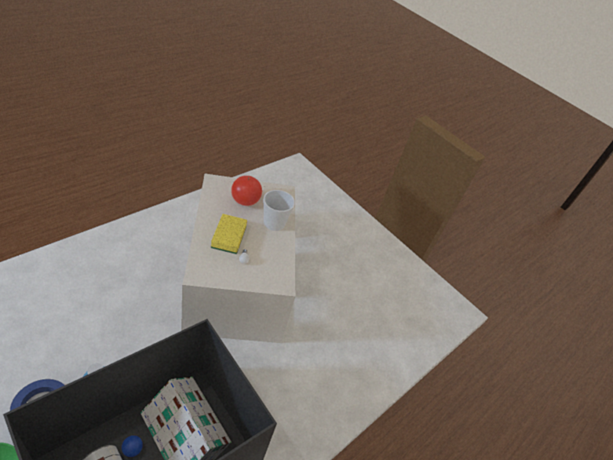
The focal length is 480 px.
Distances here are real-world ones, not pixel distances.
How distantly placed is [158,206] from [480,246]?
184.4cm

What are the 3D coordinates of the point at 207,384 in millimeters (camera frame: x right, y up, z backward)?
(-233, -363, -1127)

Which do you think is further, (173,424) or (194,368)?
(194,368)

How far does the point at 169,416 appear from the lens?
3.192ft

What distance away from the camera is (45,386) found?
1.032 m

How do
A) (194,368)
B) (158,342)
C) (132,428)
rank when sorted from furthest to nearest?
(194,368) → (132,428) → (158,342)

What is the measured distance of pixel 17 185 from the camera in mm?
2296

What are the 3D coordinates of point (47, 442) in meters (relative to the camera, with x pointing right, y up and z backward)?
(-0.505, -0.414, -0.936)

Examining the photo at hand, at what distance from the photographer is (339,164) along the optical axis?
9.586ft

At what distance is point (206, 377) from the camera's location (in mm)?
1138

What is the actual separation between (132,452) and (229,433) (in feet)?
0.668

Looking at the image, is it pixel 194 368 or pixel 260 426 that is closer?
pixel 260 426

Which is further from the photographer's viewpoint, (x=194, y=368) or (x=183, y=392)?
(x=194, y=368)

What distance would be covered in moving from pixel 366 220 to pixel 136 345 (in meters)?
0.843

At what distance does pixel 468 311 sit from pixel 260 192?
28.70 inches

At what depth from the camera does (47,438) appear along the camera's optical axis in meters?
0.926

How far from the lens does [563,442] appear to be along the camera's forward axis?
192.0 centimetres

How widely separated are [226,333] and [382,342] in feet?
1.396

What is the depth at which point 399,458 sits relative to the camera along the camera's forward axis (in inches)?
68.74

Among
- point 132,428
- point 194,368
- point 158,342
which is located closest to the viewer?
point 158,342

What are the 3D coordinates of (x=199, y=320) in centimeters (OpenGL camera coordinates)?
(-25.9, -22.0, -116.4)

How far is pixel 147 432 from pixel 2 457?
0.267 metres

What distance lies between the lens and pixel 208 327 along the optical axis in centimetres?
100.1
